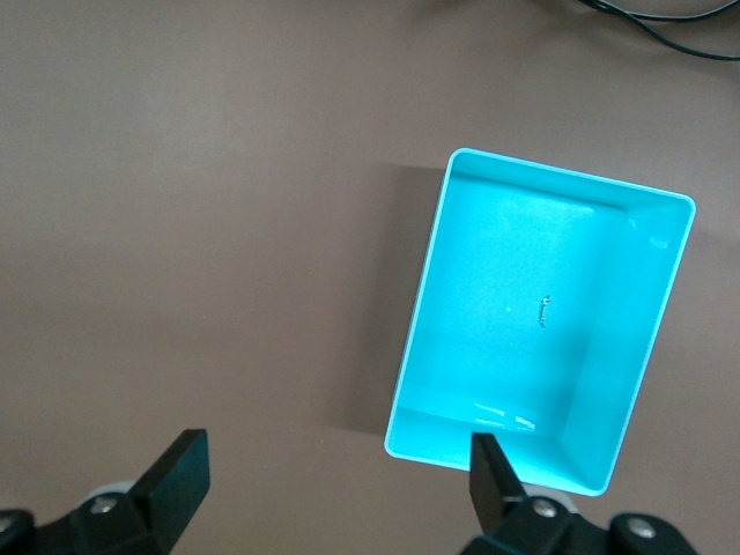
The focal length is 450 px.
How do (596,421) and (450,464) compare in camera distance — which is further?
(596,421)

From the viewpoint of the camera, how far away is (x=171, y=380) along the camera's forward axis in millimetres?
569

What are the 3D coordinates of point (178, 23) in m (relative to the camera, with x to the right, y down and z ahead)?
(-0.222, -0.292, 0.507)

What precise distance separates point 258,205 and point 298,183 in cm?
5.5

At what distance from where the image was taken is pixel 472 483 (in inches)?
5.64

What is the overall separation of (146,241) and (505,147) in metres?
0.445

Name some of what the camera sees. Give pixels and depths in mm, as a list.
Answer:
- bin [538, 324]: 548 mm

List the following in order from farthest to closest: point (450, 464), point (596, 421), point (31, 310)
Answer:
point (31, 310), point (596, 421), point (450, 464)

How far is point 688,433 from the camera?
0.564m

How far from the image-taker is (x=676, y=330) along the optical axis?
546 millimetres

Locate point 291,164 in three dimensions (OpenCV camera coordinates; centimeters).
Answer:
(-9.5, -13.5, 52.7)

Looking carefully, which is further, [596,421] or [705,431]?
[705,431]

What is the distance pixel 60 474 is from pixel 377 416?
0.432m

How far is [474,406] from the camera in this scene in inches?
22.26

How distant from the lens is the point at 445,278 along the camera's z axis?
54.3 centimetres

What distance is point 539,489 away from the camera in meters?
0.557

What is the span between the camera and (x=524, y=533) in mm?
95

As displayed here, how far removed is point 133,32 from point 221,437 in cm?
50.0
